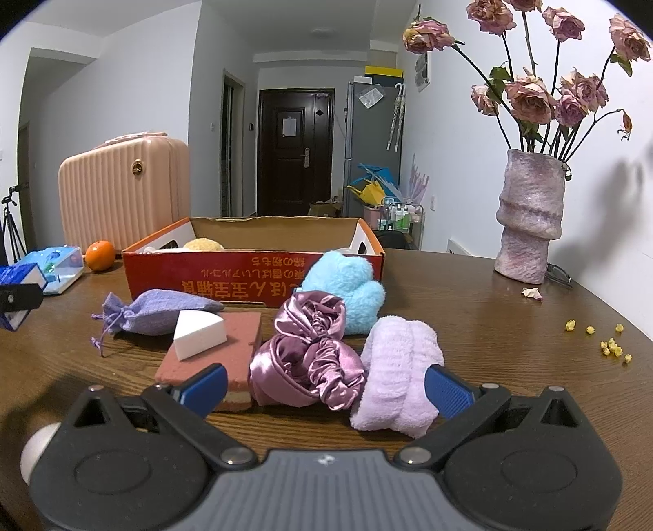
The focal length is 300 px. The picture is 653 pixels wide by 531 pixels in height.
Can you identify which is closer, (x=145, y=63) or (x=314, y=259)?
(x=314, y=259)

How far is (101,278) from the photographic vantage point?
0.43m

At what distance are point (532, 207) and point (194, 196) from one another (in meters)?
2.90

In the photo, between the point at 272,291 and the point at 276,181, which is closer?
the point at 272,291

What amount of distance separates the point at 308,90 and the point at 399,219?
11.316 ft

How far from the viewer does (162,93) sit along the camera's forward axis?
2.09 m

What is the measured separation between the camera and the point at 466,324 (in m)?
0.34

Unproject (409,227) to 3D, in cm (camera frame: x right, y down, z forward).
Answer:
(53.4, -44.1, 190.5)

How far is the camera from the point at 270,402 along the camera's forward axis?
0.663ft

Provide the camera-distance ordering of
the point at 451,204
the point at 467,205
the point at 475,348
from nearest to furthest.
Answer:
the point at 475,348, the point at 467,205, the point at 451,204

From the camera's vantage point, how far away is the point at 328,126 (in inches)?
165.35

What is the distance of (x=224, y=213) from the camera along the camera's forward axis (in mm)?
3603

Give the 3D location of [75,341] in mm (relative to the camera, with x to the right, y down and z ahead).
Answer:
(-290, 53, 258)

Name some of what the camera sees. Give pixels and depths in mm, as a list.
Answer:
- satin scrunchie (310, 355): 217 mm
- lilac towel roll (398, 372): 189 mm
- pink sponge block (220, 347): 224 mm

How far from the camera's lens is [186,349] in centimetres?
20.5

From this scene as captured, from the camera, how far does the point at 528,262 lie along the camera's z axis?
470 mm

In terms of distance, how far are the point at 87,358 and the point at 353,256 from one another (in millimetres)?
306

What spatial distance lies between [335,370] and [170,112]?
3.02 metres
